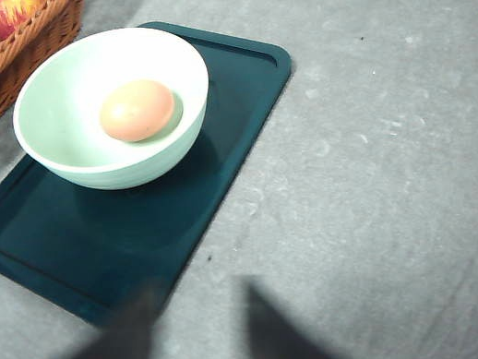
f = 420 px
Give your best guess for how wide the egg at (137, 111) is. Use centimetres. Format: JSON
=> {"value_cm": 5.7}
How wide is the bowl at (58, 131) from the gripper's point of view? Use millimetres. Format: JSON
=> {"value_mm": 129}
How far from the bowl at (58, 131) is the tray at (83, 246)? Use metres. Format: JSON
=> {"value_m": 0.089}
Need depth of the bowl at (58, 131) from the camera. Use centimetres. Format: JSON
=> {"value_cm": 31.0}
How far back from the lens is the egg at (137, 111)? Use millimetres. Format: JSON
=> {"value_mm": 301}
